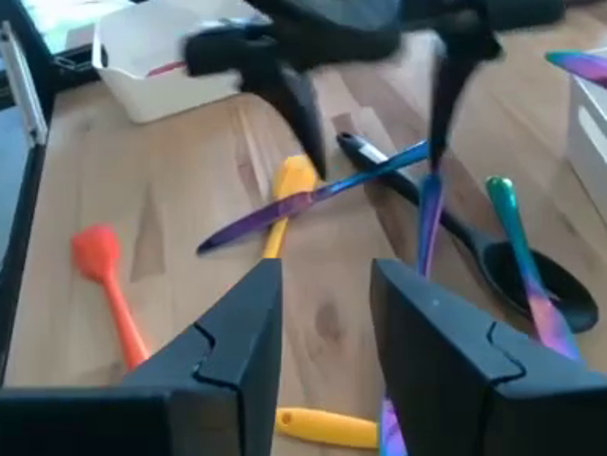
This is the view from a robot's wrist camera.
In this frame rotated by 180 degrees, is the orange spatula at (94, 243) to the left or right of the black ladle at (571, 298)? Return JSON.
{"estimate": "right"}
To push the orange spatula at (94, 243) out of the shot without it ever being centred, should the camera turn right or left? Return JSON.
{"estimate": "right"}
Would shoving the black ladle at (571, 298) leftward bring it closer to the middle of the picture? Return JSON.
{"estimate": "yes"}
